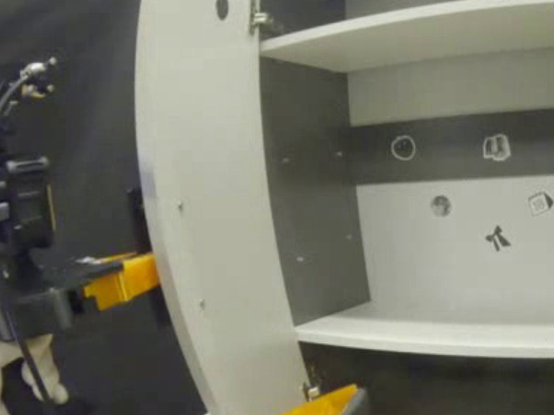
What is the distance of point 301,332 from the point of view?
0.634 ft

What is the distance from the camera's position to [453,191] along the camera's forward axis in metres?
0.222

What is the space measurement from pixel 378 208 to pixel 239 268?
0.365 feet

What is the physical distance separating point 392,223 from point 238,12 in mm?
151

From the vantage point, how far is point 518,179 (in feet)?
0.655

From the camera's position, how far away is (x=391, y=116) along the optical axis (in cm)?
23.8

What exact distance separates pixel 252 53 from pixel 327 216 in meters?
0.099

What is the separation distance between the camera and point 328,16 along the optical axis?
22.5cm

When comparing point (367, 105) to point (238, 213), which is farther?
point (367, 105)

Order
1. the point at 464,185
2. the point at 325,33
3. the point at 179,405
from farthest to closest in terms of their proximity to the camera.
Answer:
the point at 179,405, the point at 464,185, the point at 325,33

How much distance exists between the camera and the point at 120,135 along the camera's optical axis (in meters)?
0.374

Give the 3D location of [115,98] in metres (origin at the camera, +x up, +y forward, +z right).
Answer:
(0.101, 0.373, -0.149)

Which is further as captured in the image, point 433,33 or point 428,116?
point 428,116

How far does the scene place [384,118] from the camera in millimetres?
240

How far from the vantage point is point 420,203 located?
0.235m

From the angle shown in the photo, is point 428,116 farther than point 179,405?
No

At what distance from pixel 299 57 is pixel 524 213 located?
13.8 cm

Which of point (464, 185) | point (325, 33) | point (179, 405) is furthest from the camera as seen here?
point (179, 405)

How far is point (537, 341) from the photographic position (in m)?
0.139

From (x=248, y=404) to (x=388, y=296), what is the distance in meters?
0.127

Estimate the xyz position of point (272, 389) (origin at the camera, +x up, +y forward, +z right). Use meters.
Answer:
(-0.081, 0.174, -0.007)

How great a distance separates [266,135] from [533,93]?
128mm

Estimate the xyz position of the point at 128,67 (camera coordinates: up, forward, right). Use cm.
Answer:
(12.8, 36.7, -13.9)
